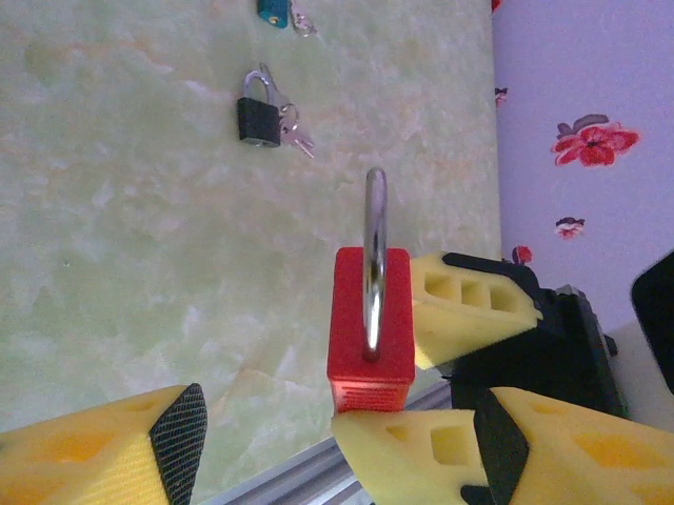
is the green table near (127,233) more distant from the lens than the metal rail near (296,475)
No
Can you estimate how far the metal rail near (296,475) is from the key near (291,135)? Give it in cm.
26.0 cm
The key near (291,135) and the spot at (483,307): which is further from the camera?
The key near (291,135)
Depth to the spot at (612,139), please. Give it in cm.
64.3 cm
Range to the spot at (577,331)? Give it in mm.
151 mm
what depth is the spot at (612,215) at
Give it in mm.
643 mm
